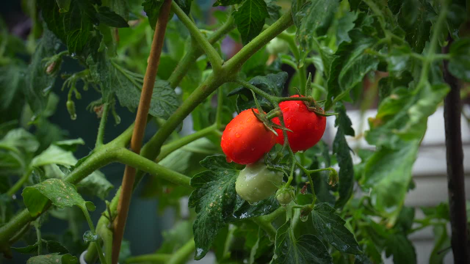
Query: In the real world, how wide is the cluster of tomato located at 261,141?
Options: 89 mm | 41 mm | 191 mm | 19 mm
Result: 89 mm
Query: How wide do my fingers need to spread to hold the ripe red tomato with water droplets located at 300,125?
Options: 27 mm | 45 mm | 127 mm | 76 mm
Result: 45 mm
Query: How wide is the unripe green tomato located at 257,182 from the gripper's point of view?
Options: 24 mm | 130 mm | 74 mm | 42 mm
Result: 42 mm
